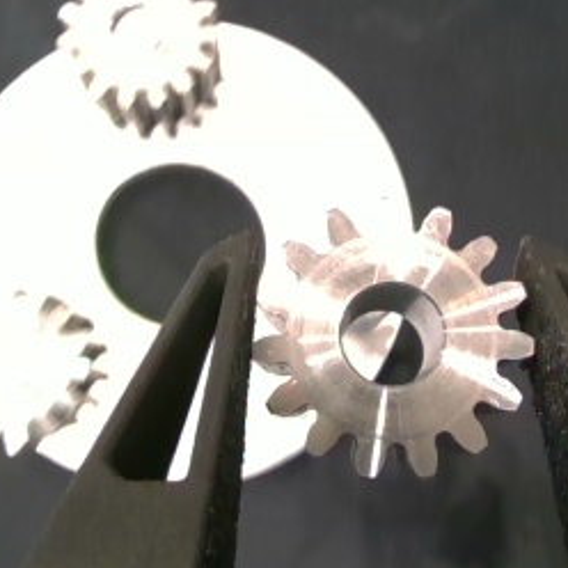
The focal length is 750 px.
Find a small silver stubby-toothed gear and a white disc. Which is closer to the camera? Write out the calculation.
Small silver stubby-toothed gear: at (136, 40), depth ≈ 19.8 cm
White disc: at (289, 138), depth ≈ 22.8 cm
Compare the depths: 19.8 < 22.8
Answer: small silver stubby-toothed gear
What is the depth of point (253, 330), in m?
0.109
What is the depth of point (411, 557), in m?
0.223
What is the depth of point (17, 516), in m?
0.210
